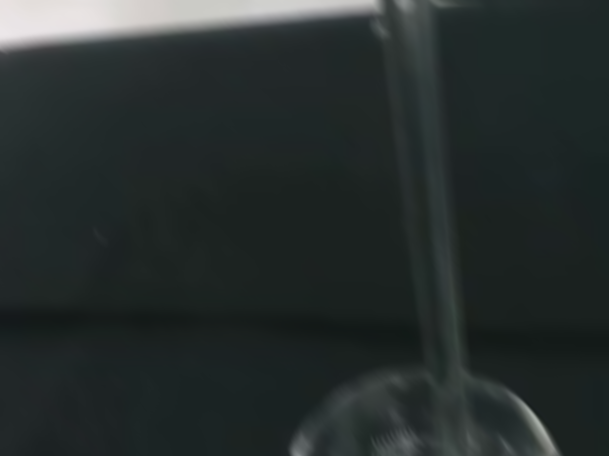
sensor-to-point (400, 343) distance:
428 mm
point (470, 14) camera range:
670 mm
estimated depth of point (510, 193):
498 mm
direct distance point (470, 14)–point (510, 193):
214 mm
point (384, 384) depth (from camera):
273 mm
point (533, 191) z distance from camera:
497 mm
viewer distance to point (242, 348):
446 mm
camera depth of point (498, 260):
460 mm
